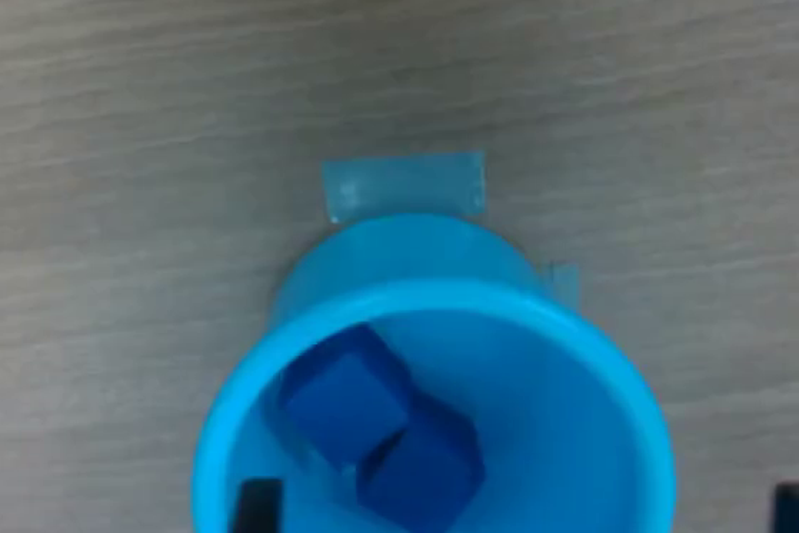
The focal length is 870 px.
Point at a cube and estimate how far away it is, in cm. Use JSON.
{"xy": [419, 480], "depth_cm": 23.7}
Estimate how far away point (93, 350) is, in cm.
25.7
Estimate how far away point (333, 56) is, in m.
0.23
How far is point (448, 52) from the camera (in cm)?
23.0
